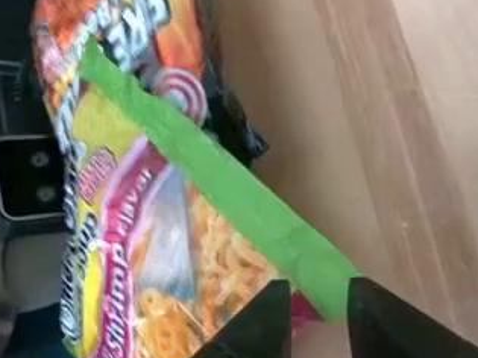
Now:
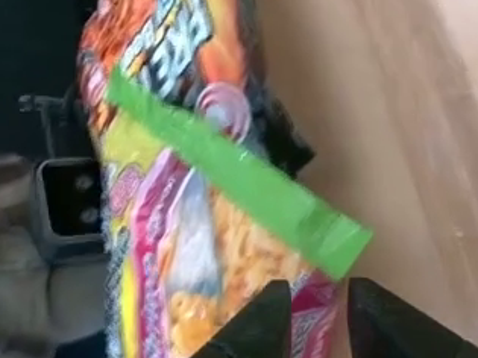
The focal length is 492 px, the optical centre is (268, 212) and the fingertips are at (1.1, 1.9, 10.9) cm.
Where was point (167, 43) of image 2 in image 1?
[123, 23]
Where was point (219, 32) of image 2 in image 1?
[176, 16]
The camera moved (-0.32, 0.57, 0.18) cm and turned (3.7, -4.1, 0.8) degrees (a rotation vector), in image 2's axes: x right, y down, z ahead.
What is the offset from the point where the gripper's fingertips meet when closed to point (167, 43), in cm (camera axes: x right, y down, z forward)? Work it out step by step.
Match in image 1: (123, 23)
Lens distortion: small
Corrected for the turn = (123, 23) rotated by (-3.7, 4.1, -0.8) degrees = (161, 63)
Parallax in y = 63 - 43 = 20 px
Pixels from centre = 63 - 212 = -149 px
Depth = (focal length * move down - pixels from centre * move ahead) / parallax = (492 * 0.57 - (-149) * 0.18) / 20 = (280.44 - (-26.82)) / 20 = 307.26 / 20 = 15.4 cm
Right of the camera = (x - centre x) * depth / focal length = (167 - 268) * 15.4 / 492 = -3.2 cm
Down from the camera = (y - centre y) * depth / focal length = (43 - 212) * 15.4 / 492 = -5.3 cm
Offset = (right, down, depth) - fingertips = (-3.2, -5.3, 15.4) - (1.1, 1.9, 10.9) = (-4.3, -7.2, 4.5) cm
Is that point where the fingertips would close? no
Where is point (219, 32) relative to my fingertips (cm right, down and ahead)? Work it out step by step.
Match in image 1: (176, 16)
Lens distortion: small
Corrected for the turn = (176, 16) rotated by (-3.7, 4.1, -0.8) degrees = (211, 55)
Parallax in y = 55 - 32 = 23 px
Pixels from centre = 55 - 212 = -157 px
Depth = (focal length * move down - pixels from centre * move ahead) / parallax = (492 * 0.57 - (-157) * 0.18) / 23 = (280.44 - (-28.26)) / 23 = 308.7 / 23 = 13.4 cm
Right of the camera = (x - centre x) * depth / focal length = (219 - 268) * 13.4 / 492 = -1.3 cm
Down from the camera = (y - centre y) * depth / focal length = (32 - 212) * 13.4 / 492 = -4.9 cm
Offset = (right, down, depth) - fingertips = (-1.3, -4.9, 13.4) - (1.1, 1.9, 10.9) = (-2.4, -6.8, 2.5) cm
Is that point where the fingertips would close? no
